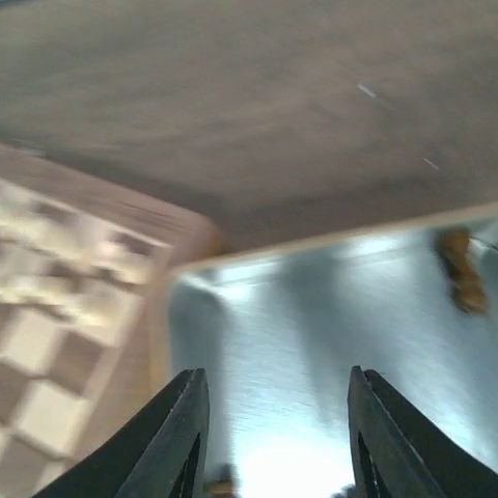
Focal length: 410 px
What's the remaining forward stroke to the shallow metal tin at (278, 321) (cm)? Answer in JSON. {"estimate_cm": 12.0}
